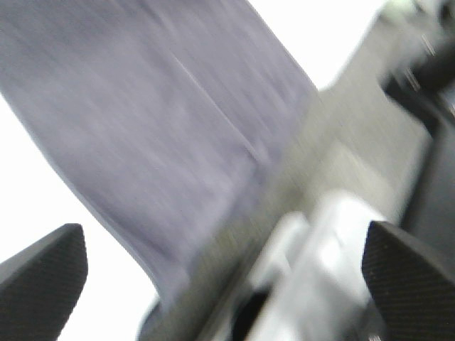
Is the towel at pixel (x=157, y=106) positioned less than 30 inches from the arm's fingertips? Answer in JSON. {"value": true}
